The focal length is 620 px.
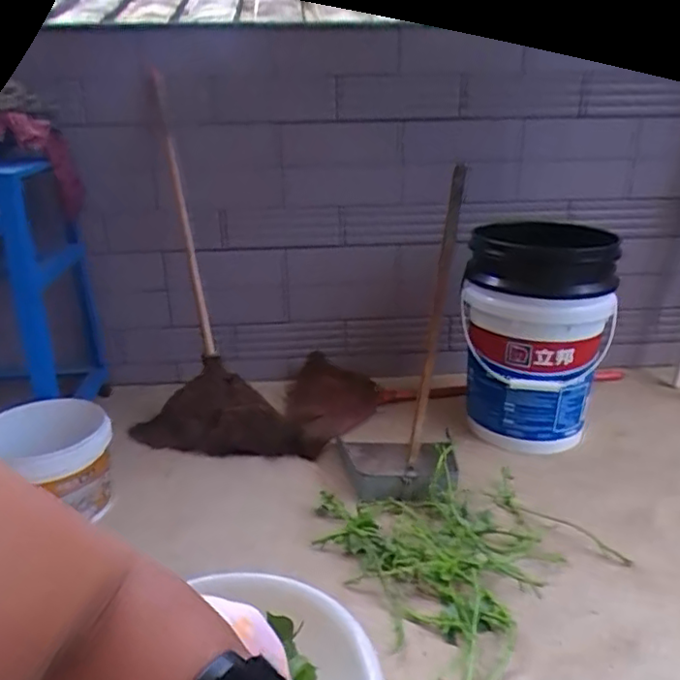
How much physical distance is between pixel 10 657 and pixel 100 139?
1.410m

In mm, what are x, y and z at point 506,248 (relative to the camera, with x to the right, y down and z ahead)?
(296, -163, 1100)

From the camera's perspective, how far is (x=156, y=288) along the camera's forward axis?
59.14 inches

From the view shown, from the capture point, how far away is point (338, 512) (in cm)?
110.3

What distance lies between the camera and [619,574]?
3.190 feet

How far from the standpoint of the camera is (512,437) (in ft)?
4.228

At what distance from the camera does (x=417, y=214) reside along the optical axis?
1.377 m

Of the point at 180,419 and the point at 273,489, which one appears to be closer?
the point at 273,489

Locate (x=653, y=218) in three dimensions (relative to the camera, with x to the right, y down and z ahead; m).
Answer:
(0.669, -0.260, 1.318)

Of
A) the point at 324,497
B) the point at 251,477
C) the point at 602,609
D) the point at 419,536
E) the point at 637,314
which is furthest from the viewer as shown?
the point at 637,314

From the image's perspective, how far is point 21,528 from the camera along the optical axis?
25.7 cm

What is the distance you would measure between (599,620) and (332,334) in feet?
2.972

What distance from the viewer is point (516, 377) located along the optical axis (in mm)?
1232

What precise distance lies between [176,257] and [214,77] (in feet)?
1.354

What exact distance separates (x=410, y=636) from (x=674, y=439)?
77.7 cm

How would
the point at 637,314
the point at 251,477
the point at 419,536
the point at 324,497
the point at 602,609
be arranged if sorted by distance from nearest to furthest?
1. the point at 602,609
2. the point at 419,536
3. the point at 324,497
4. the point at 251,477
5. the point at 637,314

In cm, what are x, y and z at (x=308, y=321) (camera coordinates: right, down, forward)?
(-8.0, -4.8, 157.6)

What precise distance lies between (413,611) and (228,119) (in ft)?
3.539

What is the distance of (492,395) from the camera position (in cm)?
127.9

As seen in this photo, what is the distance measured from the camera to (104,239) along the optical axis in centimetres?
151.3

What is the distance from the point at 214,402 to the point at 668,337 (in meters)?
1.084

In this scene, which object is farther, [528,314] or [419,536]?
[528,314]

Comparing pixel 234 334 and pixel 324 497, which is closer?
pixel 324 497
